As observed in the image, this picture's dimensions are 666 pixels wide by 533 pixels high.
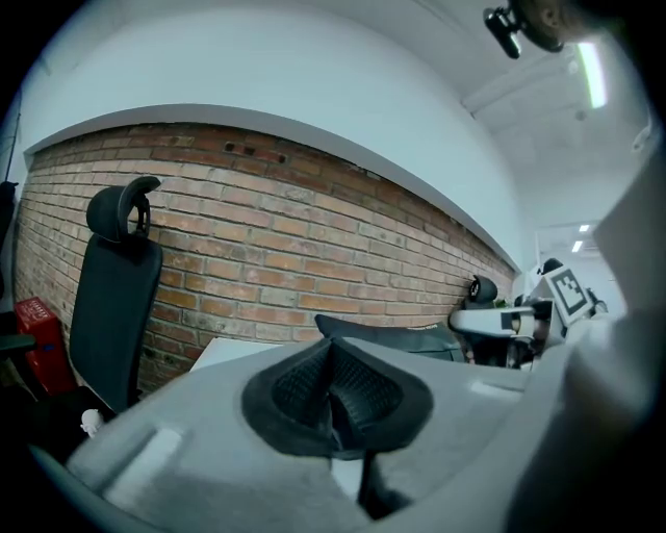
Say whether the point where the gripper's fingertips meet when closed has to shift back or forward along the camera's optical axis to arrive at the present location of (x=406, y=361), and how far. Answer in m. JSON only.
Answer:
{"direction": "back", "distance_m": 0.040}

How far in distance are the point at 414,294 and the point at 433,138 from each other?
2.454 ft

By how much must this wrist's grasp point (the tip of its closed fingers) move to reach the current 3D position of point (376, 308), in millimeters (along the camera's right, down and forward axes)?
(167, 125, 497)

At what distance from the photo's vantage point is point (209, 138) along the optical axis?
372mm

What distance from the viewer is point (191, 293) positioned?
0.379 metres

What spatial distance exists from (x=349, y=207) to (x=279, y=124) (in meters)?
0.362

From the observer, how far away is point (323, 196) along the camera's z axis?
1.721 ft

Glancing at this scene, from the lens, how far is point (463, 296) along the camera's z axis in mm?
873

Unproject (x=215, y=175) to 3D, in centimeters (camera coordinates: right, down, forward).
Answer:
(-37.6, -28.7, 39.6)

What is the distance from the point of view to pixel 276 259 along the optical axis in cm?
47.4

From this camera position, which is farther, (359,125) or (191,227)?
(359,125)

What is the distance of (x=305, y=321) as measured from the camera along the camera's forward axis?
507mm

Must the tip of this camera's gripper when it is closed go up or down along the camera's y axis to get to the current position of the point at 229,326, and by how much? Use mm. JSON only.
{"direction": "down", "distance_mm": 141}

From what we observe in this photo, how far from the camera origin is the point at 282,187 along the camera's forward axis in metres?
0.475

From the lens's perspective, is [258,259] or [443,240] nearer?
[258,259]

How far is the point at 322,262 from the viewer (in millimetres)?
526

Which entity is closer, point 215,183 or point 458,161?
point 215,183

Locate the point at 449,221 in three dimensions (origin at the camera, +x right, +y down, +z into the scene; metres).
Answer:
(0.687, -0.257, 0.789)

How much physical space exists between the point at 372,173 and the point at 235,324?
754 mm

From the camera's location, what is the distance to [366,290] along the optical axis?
0.589 m

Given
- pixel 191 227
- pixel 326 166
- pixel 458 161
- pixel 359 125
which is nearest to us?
pixel 191 227

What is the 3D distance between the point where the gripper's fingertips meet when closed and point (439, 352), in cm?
25.4

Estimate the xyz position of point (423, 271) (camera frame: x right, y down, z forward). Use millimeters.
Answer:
(440, 33, 704)

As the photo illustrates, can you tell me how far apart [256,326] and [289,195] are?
1.441 feet

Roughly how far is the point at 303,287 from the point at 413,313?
543 mm

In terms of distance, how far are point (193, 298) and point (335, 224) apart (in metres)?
0.526

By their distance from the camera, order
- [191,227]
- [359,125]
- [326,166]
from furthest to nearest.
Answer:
[326,166] > [359,125] > [191,227]
